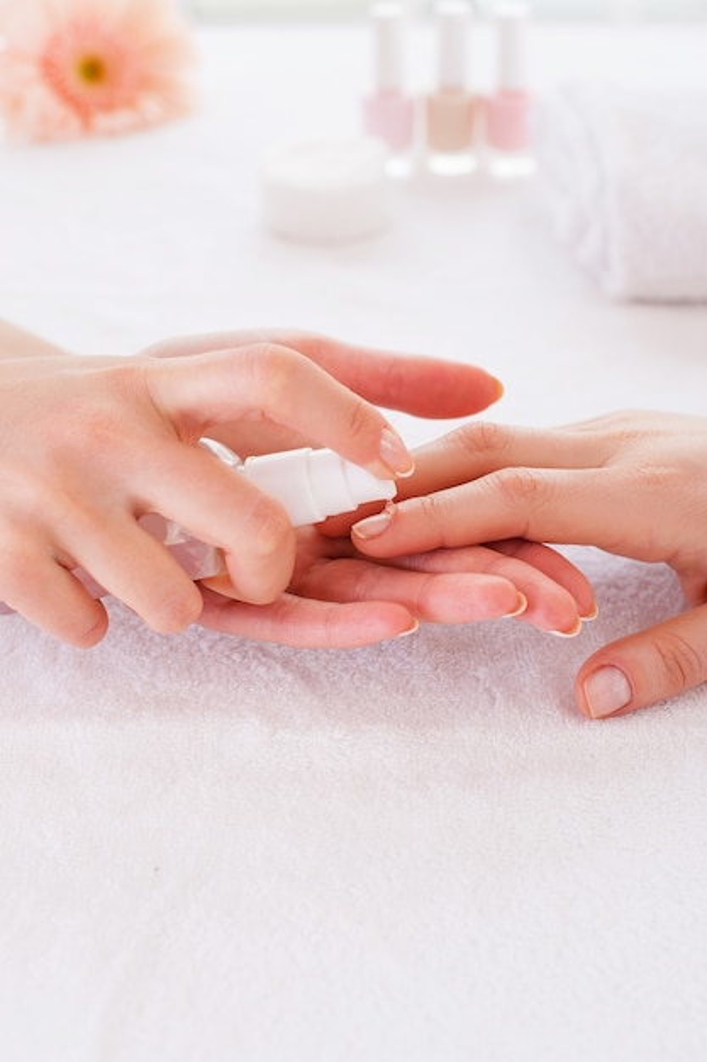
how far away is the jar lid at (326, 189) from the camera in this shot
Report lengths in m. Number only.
1.016
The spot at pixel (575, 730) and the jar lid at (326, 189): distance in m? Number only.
0.444
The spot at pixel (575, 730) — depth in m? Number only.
0.648
